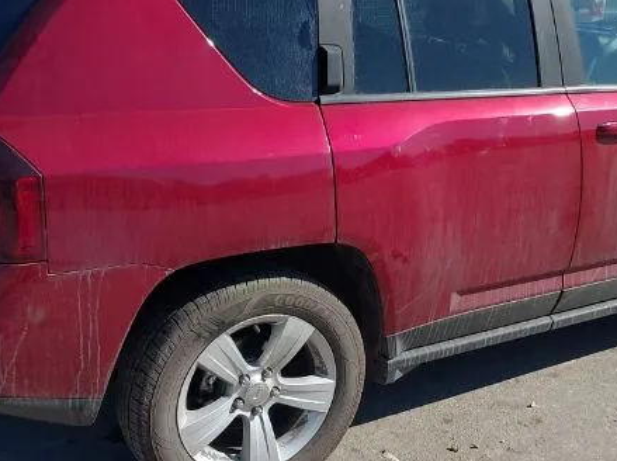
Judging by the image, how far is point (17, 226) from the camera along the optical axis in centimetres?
260

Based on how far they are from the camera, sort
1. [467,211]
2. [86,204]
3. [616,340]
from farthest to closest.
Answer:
[616,340], [467,211], [86,204]

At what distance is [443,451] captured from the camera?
3.45 metres

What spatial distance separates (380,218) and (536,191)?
0.66 meters

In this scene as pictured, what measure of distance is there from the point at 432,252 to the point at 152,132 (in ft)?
3.44

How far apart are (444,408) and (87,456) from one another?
1.38 meters

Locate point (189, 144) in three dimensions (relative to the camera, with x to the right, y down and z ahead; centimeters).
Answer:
(-34, -25, 275)

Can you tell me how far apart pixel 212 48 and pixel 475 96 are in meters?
0.96

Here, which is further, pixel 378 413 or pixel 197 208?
pixel 378 413

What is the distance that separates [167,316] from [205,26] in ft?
2.90

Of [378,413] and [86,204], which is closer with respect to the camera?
[86,204]

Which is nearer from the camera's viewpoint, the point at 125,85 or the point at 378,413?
the point at 125,85

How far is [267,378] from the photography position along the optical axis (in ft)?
10.1

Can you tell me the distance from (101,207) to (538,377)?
85.5 inches

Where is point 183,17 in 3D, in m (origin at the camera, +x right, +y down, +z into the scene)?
(-0.37, -0.63, 2.82)

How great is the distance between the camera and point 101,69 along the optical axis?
272 centimetres

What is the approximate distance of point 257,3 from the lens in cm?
292

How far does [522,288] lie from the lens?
3.49 m

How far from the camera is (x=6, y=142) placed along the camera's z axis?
8.53 ft

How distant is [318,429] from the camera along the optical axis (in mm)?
3225

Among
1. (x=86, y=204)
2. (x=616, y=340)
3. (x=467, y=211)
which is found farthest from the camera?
(x=616, y=340)

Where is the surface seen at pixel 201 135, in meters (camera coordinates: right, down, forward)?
(-0.31, -0.28, 2.77)

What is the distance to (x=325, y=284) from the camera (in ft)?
10.6
